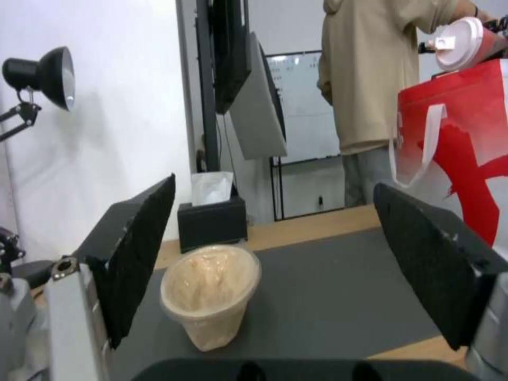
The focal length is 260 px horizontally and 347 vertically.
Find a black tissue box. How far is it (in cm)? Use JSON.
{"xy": [216, 224], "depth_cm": 76.4}
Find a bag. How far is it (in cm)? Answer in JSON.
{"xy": [450, 160], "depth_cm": 51.1}
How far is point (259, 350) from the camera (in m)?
0.36
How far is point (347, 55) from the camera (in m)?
1.24
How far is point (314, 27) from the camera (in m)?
3.19
